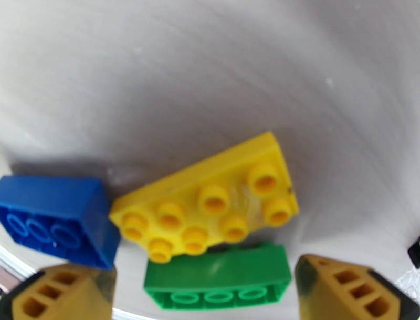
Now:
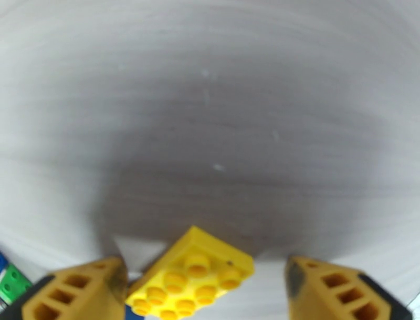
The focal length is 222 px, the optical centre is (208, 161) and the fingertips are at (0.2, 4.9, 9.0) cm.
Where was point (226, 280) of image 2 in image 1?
[275, 212]
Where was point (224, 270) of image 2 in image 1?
[278, 197]
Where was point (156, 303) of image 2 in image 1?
[159, 227]
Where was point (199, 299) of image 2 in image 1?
[224, 231]
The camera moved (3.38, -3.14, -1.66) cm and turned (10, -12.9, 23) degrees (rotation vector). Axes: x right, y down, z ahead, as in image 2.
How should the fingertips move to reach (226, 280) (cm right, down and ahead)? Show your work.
Match in image 1: (275, 212)
Lens distortion: small
With the camera's turn undone = (275, 212) rotated by (-10, 12.9, -23) degrees = (365, 215)
Shift in x = 365 - 226 = 139 px
Pixels from centre = 365 - 208 = 157 px
Depth = (focal length * move right - pixels from centre * move ahead) / shift = (222 * 3.38 - 157 * (-1.66)) / 139 = (750.36 - (-260.62)) / 139 = 1010.98 / 139 = 7.3 cm
Right of the camera ~ 0.7 cm
Down from the camera ~ 4.4 cm
From the fingertips = (right, down, depth) - fingertips = (0.7, 4.4, 7.3) - (0.2, 4.9, 9.0) = (0.5, -0.5, -1.7) cm
If I closed now, would that point be between the fingertips? maybe
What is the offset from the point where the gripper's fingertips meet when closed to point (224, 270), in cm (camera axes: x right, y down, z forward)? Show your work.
Match in image 1: (278, 197)
Lens distortion: small
With the camera's turn undone = (278, 197) rotated by (-10, 12.9, -23) degrees = (359, 197)
Shift in x = 359 - 224 = 135 px
Pixels from centre = 359 - 208 = 151 px
Depth = (focal length * move right - pixels from centre * move ahead) / shift = (222 * 3.38 - 151 * (-1.66)) / 135 = (750.36 - (-250.66)) / 135 = 1001.02 / 135 = 7.4 cm
Right of the camera ~ 0.6 cm
Down from the camera ~ 4.0 cm
From the fingertips = (right, down, depth) - fingertips = (0.6, 4.0, 7.4) - (0.2, 4.9, 9.0) = (0.4, -0.9, -1.6) cm
If I closed now, would that point be between the fingertips? maybe
